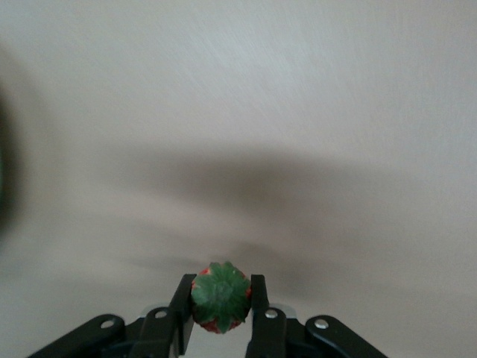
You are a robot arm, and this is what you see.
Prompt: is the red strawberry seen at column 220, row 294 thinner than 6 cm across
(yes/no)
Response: yes

